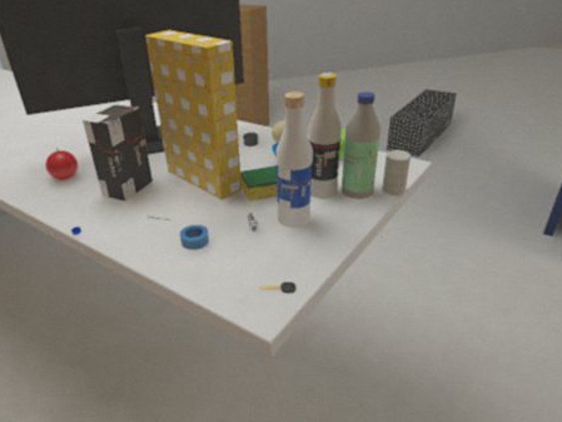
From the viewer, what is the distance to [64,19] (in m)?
0.958

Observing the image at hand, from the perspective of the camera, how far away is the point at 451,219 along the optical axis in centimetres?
203.3

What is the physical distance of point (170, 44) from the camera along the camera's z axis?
0.814 m

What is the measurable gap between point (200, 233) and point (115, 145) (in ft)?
0.814

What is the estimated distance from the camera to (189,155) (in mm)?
920

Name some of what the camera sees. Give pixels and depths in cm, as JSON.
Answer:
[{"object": "monitor", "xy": [107, 15], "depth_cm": 98.6}, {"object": "bottle", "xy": [326, 140], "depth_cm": 83.6}, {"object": "box", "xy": [119, 150], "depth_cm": 85.6}]

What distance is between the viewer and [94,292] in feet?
5.346

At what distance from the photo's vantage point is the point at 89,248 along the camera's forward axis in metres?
0.771

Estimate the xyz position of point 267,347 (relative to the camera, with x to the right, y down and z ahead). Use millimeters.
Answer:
(-19, 182, 595)

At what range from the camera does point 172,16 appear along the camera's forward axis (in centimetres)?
103.9

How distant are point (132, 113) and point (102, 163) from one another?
0.116m

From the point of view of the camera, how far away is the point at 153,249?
760 mm

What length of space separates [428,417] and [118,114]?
3.547 feet

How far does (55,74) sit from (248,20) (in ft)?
5.820

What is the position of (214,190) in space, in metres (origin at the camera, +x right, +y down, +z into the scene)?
(-0.136, -0.040, 0.905)
